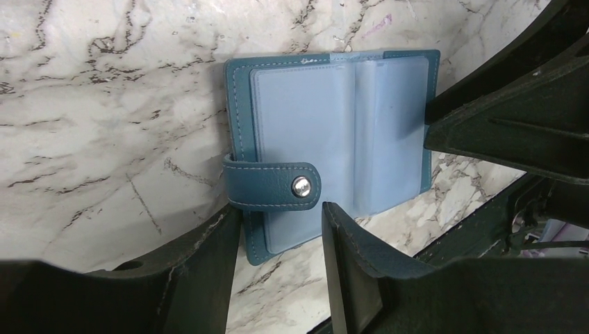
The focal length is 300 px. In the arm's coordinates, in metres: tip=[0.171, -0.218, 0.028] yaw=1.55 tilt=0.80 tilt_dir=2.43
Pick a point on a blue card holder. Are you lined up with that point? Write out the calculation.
Blue card holder: pixel (326, 110)
Spot straight below the gripper: (275, 204)
Gap right in the picture ≈ 0.031 m
Gap up in the picture ≈ 0.046 m
Picture right, in the arm's axes = (cos(yaw), sin(yaw)) = (cos(1.55), sin(1.55)) = (0.021, 1.000)
Picture up, in the arm's axes = (-sin(yaw), cos(yaw)) = (-1.000, 0.021)
Move = gap right · picture right + gap up · picture up = 0.031 · (0.021, 1.000) + 0.046 · (-1.000, 0.021) = (-0.045, 0.032) m
Goal = tip + move = (0.171, -0.218) + (-0.045, 0.032) = (0.126, -0.186) m
Length of the move = √((-0.045)² + 0.032²) = 0.055 m
Lined up (within 0.02 m)? 0.055 ≥ 0.02, so no
